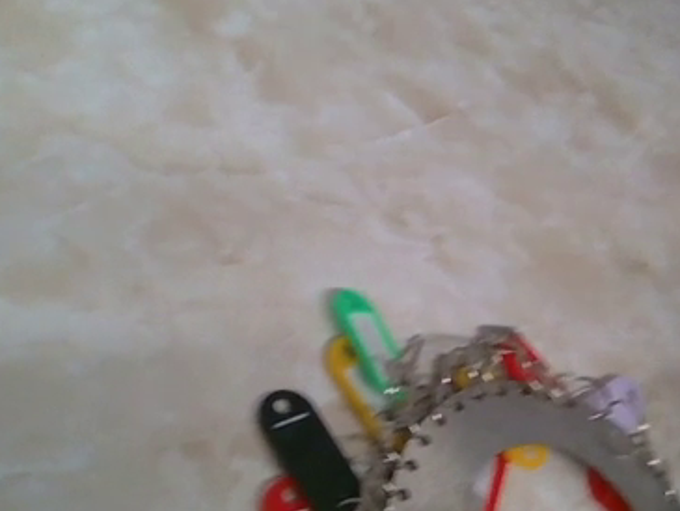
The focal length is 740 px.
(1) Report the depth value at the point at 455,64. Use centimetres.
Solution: 42.2
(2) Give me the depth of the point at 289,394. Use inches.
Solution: 10.0
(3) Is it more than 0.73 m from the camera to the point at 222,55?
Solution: nope
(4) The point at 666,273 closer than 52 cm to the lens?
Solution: yep
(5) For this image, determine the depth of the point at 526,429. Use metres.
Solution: 0.277
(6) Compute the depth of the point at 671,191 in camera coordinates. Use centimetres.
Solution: 45.2
